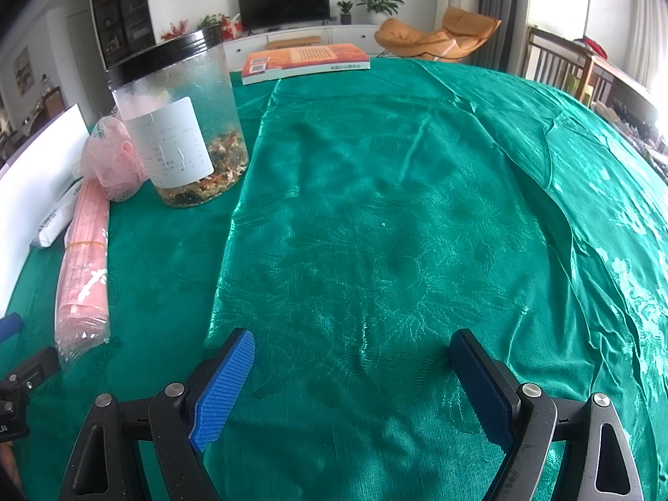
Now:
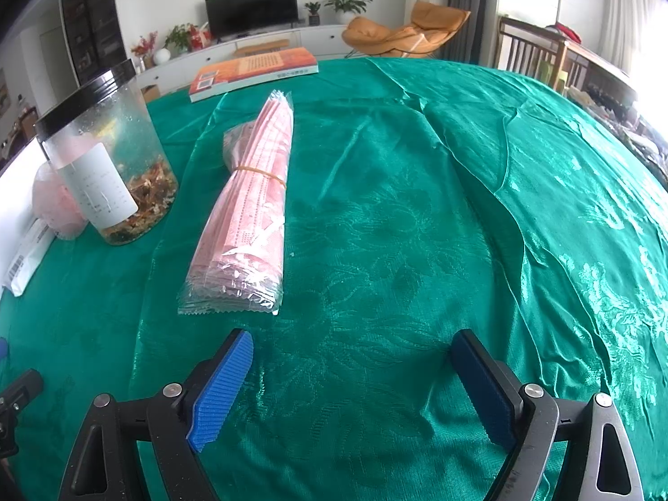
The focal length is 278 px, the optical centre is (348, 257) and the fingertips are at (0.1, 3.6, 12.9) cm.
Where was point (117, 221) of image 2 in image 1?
[187, 182]
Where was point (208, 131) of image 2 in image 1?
[271, 111]
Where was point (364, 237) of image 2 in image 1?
[444, 216]
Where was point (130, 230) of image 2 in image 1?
[199, 192]
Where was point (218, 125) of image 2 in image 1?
[280, 106]
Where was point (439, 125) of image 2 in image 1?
[491, 128]
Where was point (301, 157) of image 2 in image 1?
[374, 142]
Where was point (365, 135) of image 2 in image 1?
[430, 130]
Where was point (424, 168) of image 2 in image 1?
[485, 164]
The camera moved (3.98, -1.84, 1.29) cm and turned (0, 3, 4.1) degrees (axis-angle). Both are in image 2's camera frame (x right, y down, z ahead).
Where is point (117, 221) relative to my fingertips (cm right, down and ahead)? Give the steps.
In image 1: (187, 182)
Lens distortion: too large to triangulate
Depth ~ 13.9 cm
Right of the camera ~ -15.7 cm
Down from the camera ~ -2.4 cm
From the fingertips = (right, down, depth) - fingertips = (-15.7, -2.4, 13.9) - (0.1, 3.6, 12.9) = (-15.8, -6.0, 1.0) cm
Between the fingers? no
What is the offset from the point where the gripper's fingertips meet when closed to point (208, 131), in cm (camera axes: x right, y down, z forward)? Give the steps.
In image 1: (271, 111)
Lens distortion: too large to triangulate
Depth ~ 24.5 cm
Right of the camera ~ -14.8 cm
Down from the camera ~ -13.3 cm
From the fingertips = (right, down, depth) - fingertips = (-14.8, -13.3, 24.5) - (0.1, 3.6, 12.9) = (-14.9, -16.9, 11.6) cm
Between the fingers? no
